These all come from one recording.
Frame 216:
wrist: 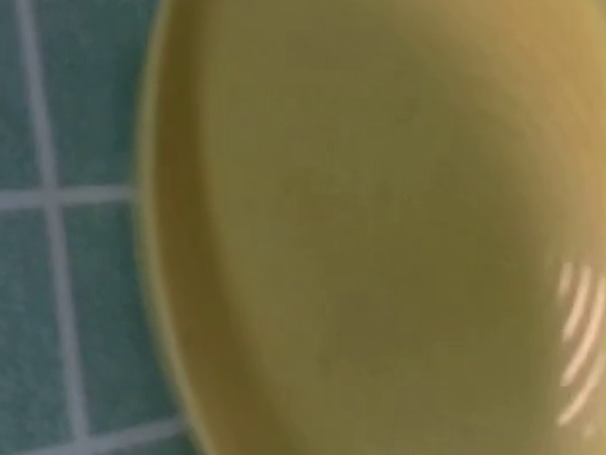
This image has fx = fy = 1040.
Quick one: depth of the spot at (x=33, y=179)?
approximately 179 mm

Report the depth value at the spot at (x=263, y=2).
approximately 213 mm

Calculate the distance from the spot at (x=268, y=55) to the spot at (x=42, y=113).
approximately 51 mm

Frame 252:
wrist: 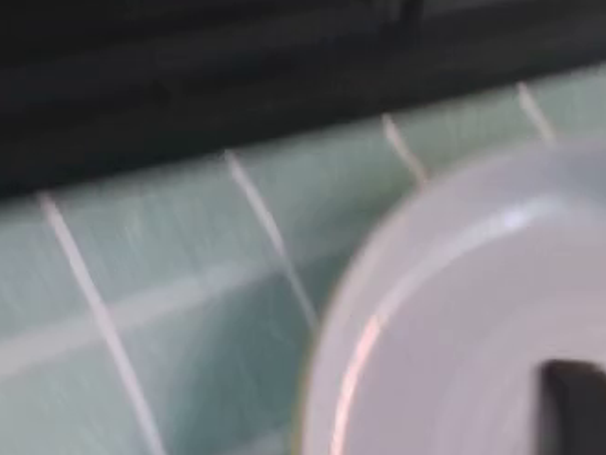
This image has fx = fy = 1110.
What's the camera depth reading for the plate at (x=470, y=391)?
approximately 276 mm

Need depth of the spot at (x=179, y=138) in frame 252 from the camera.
approximately 287 mm

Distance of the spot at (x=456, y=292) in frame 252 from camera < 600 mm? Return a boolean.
true

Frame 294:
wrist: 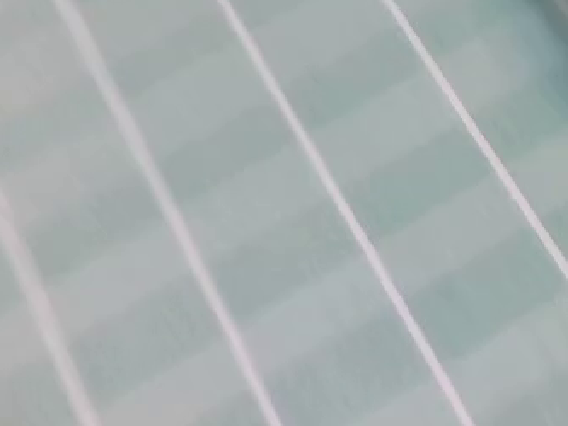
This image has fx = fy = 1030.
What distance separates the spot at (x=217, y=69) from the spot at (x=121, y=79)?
approximately 36 mm

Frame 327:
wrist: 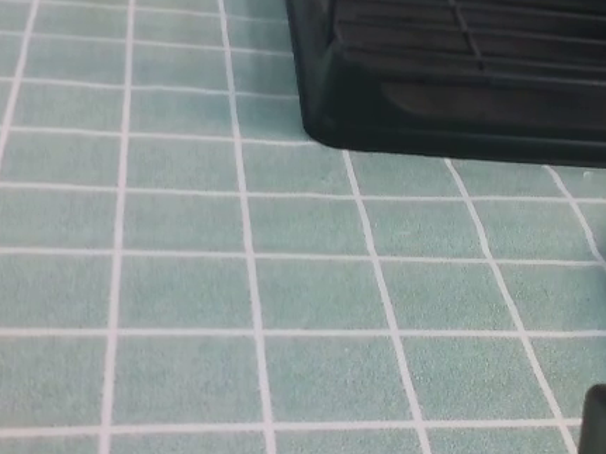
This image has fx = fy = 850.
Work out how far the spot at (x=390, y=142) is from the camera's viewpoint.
approximately 406 mm

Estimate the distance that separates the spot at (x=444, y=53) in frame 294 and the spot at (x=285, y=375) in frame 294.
approximately 124 mm

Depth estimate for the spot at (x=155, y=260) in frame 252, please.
approximately 291 mm

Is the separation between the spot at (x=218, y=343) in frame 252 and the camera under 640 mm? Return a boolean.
true

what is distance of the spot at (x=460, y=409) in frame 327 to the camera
approximately 283 mm

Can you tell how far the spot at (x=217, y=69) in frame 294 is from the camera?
approximately 379 mm

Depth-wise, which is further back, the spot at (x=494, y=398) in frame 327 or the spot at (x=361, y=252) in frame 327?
the spot at (x=361, y=252) in frame 327

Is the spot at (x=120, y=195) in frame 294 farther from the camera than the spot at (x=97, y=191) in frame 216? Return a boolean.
true

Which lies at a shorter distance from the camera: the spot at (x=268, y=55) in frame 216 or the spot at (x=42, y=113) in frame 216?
the spot at (x=42, y=113) in frame 216

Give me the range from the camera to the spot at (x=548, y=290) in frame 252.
approximately 295 mm

